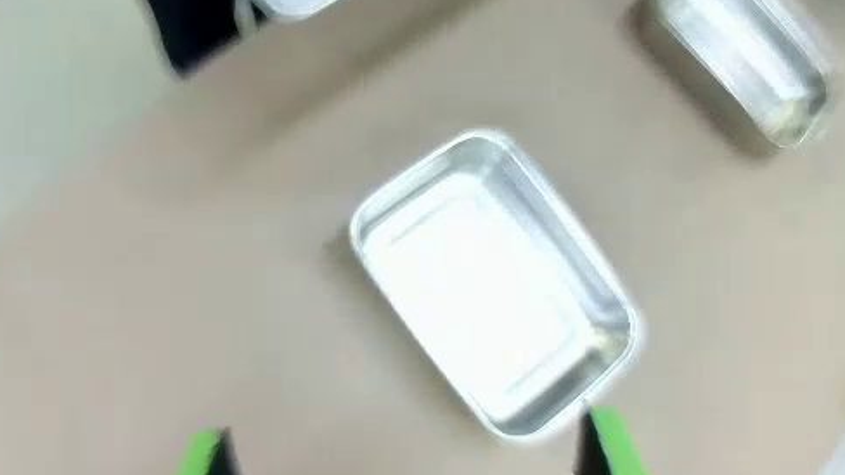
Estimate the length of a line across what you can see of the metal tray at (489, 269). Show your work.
Real size ≈ 13.5 cm
Edges: (421, 345), (580, 225)
Apparent size = √((580 - 421)² + (345 - 225)²) = 199 px
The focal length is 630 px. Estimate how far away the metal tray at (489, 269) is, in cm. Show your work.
Distance from the camera = focal length · real size / apparent size = 630 · 13.5 / 199 = 42.7 cm
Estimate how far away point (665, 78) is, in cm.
51.3
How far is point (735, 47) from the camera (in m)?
0.53
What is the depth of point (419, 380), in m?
0.43
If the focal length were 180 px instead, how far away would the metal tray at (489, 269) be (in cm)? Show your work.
Distance from the camera = focal length · real size / apparent size = 180 · 13.5 / 199 = 12.2 cm
